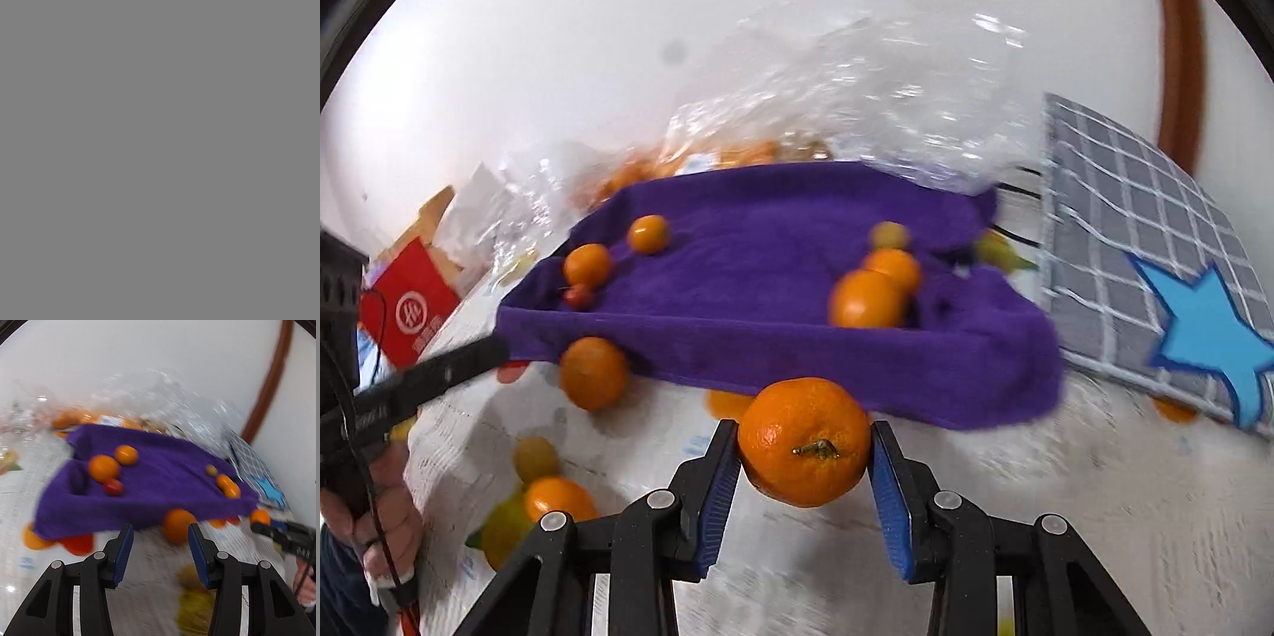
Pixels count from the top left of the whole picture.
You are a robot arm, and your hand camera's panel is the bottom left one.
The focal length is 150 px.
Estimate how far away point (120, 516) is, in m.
0.147
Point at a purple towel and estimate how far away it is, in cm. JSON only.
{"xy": [163, 478], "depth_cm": 25.6}
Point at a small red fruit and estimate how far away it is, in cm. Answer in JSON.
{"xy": [114, 486], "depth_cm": 17.5}
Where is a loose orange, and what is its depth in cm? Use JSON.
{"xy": [178, 526], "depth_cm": 15.2}
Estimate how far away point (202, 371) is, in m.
0.402
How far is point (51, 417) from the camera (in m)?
0.228
